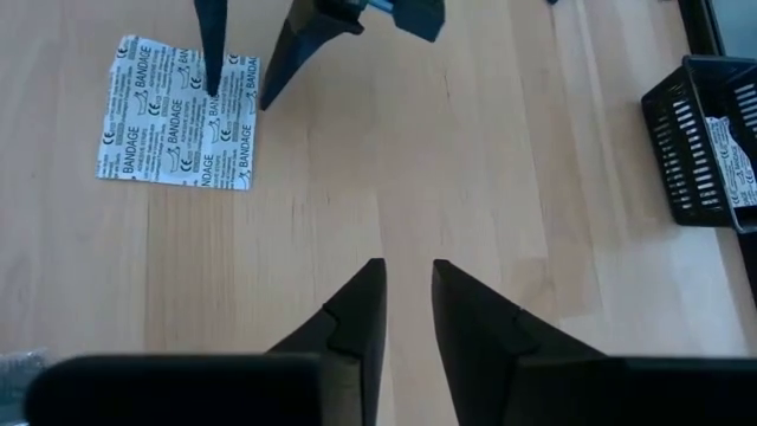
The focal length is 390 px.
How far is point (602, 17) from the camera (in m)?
0.386
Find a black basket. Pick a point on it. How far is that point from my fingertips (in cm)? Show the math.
Where the fingertips would meet: pixel (414, 276), depth ≈ 10.9 cm
Black basket: pixel (707, 89), depth ≈ 38.6 cm
Ahead = object depth − fingertip depth = 38.6 − 10.9 = 27.7 cm
Right of the fingertips ≈ 32.5 cm
Down from the fingertips ≈ -14.1 cm
Total distance = √(ahead² + right² + down²) = √(27.7² + 32.5² + (-14.1)²) = 45.0 cm
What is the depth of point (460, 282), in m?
0.089
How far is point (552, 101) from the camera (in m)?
0.340
